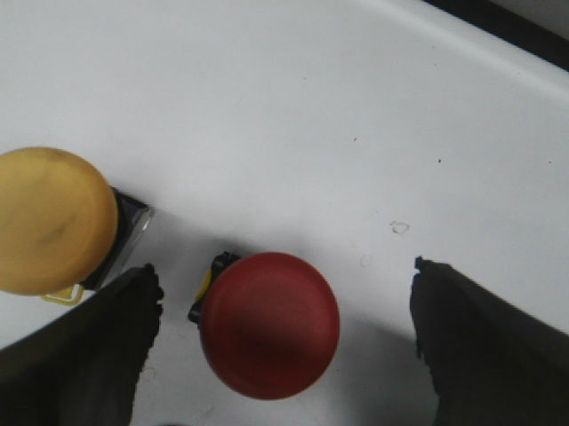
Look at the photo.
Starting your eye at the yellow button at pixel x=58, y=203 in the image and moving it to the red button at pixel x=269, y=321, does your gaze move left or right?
Right
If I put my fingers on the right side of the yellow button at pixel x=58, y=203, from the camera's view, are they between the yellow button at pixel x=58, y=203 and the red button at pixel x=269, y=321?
Yes
